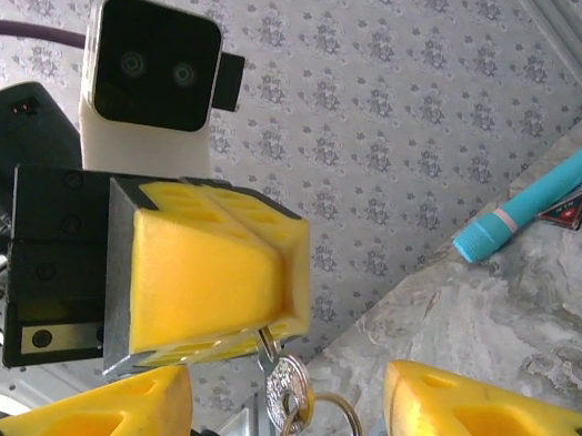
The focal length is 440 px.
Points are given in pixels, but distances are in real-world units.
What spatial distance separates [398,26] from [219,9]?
11.01 inches

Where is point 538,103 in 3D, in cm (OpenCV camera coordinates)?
(40.9, -18.9, 72.0)

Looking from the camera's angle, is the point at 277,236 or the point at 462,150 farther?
the point at 462,150

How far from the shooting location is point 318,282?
0.721 m

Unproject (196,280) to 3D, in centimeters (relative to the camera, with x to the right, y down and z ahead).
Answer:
(-2.1, 1.4, 9.6)

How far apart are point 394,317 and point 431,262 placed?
11.1 centimetres

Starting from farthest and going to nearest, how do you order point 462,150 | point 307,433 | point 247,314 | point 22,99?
point 462,150 → point 307,433 → point 22,99 → point 247,314

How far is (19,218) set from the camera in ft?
0.433

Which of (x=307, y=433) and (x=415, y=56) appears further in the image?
(x=415, y=56)

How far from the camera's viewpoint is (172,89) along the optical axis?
15.9 centimetres

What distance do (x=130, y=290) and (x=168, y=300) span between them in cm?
1.2

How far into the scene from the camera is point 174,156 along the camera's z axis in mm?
169

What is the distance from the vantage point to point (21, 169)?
133 millimetres

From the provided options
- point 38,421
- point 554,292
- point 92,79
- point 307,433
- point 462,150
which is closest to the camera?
point 38,421

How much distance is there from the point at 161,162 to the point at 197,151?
1.5 centimetres

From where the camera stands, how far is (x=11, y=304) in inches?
5.43

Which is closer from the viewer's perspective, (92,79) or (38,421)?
(38,421)

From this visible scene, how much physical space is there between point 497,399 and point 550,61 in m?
0.804

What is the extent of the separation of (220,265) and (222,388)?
0.697m

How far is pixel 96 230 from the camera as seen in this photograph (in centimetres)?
14.5

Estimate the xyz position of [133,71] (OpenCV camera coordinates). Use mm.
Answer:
(-55, -51, 150)

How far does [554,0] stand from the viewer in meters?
0.676

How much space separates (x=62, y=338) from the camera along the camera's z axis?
0.145 m
